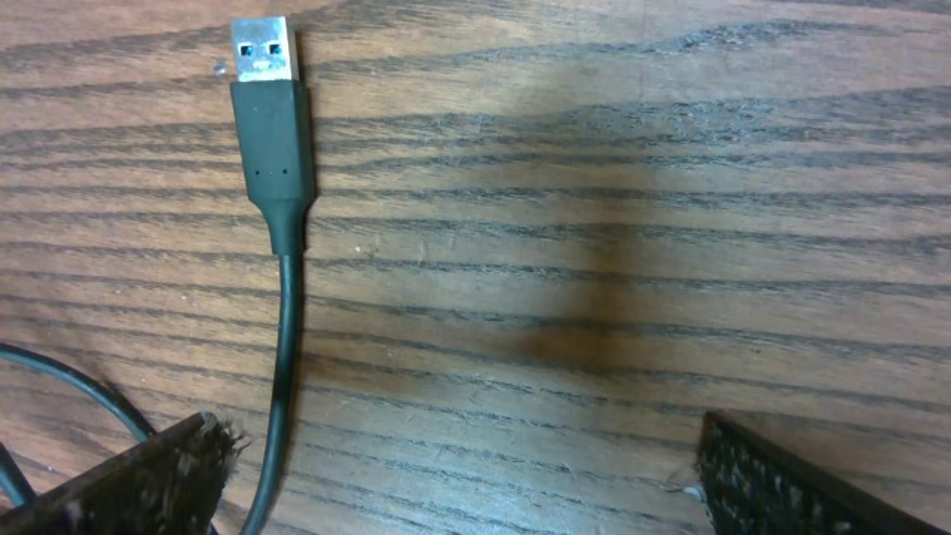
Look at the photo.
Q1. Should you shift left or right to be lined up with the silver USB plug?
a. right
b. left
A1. b

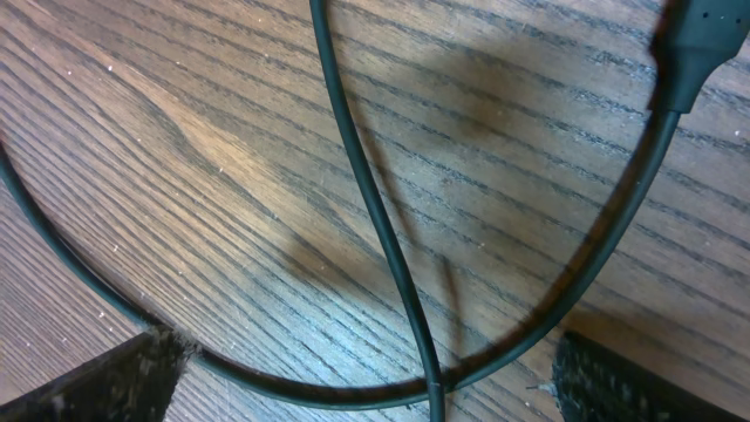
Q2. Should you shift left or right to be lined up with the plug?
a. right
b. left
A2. a

